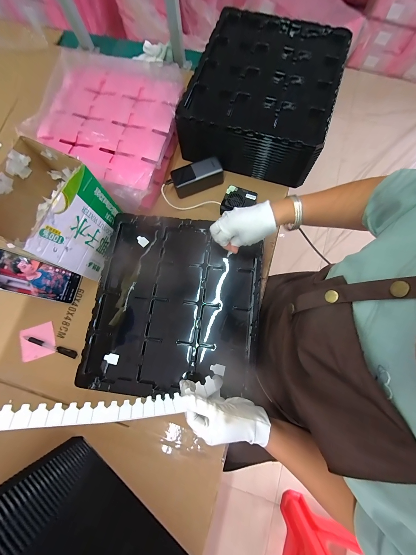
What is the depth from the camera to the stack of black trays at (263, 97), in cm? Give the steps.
Edge pixels: (279, 16), (239, 174)
Actual size across the view ≈ 43.5 cm
Size in pixels = √((279 - 239)² + (174 - 16)²) = 163 px
Focal length ≈ 220 px
Depth = focal length · actual size / size in pixels = 220 · 43.5 / 163 = 58.7 cm
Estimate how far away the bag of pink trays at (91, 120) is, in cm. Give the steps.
Edge pixels: (48, 82), (173, 150)
Actual size across the view ≈ 37.3 cm
Size in pixels = √((173 - 48)² + (150 - 82)²) = 142 px
Depth = focal length · actual size / size in pixels = 220 · 37.3 / 142 = 57.8 cm
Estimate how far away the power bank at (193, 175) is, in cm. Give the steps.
Edge pixels: (173, 185), (222, 167)
Actual size across the view ≈ 13.8 cm
Size in pixels = √((222 - 173)² + (185 - 167)²) = 52 px
Depth = focal length · actual size / size in pixels = 220 · 13.8 / 52 = 58.4 cm
